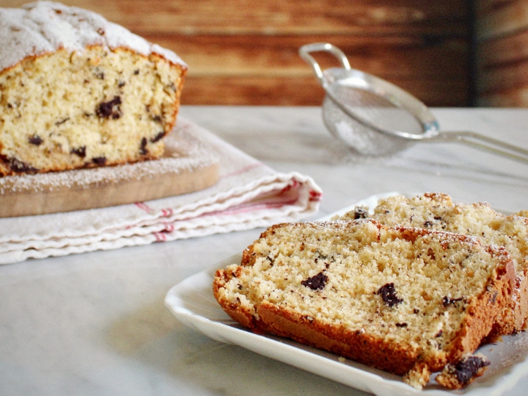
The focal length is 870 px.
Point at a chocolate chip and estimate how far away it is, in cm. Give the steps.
Position in the image: (468, 368)
Edge pixels: (456, 375), (486, 360)
Span in the image = √((486 − 456)² + (375 − 360)²) = 34 px
True span ≈ 1.2 cm
Distance from the camera = focal length × true span / span in the image = 870 × 1.2 / 34 = 30.7 cm
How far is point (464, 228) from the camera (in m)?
0.395
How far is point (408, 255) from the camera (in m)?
0.369
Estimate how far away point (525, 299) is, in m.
0.348
